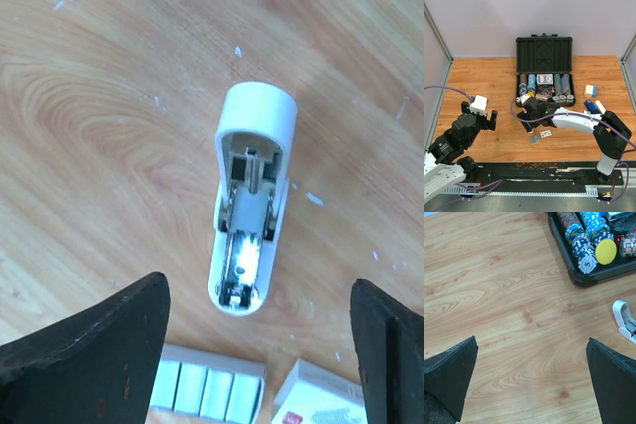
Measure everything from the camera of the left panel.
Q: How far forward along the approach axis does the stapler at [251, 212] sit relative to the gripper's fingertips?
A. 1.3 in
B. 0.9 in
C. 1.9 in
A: A
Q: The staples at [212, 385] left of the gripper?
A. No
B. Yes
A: B
